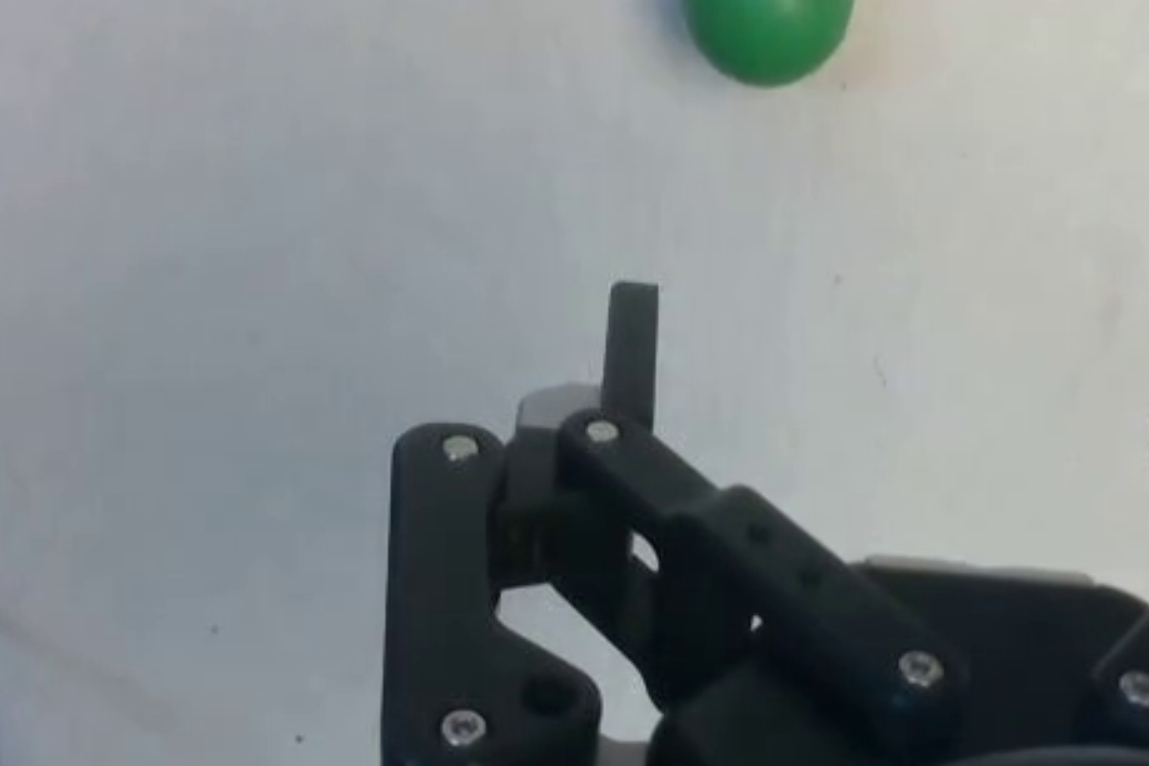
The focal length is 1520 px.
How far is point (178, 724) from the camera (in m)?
0.594
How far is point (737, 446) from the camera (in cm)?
49.6
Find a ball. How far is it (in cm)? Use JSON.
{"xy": [772, 1], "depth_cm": 36.5}
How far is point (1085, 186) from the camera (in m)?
0.433
